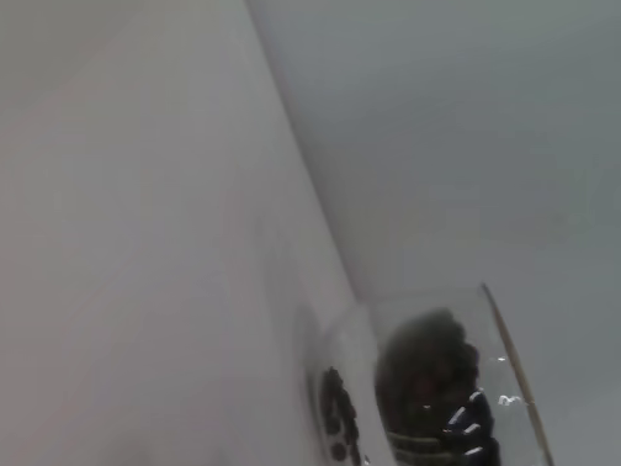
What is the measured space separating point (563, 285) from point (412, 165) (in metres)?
0.15

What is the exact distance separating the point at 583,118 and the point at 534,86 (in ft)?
0.14

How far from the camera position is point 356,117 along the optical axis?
1.684 feet

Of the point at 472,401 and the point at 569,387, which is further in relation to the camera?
the point at 569,387

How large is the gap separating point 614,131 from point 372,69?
6.72 inches

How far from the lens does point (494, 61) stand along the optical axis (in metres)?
0.50

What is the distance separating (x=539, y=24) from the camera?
494 mm

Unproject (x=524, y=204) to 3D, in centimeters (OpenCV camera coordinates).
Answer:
(15.1, -2.1, 53.9)

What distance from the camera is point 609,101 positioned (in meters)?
0.51

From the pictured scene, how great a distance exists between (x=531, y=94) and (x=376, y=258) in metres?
0.16

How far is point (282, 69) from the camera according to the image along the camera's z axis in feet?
1.64

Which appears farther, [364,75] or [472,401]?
[364,75]

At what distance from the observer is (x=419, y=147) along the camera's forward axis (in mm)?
523

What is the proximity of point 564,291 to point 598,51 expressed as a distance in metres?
0.17

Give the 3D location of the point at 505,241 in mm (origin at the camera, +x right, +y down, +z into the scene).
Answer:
(141, 6, 549)

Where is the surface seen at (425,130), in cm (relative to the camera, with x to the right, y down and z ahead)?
(7.9, -7.1, 51.8)

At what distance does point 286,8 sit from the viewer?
0.49 m

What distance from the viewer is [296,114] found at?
51.1 centimetres

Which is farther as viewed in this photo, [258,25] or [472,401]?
[258,25]

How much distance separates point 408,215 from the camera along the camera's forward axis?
541 millimetres

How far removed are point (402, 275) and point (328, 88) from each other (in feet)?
0.49
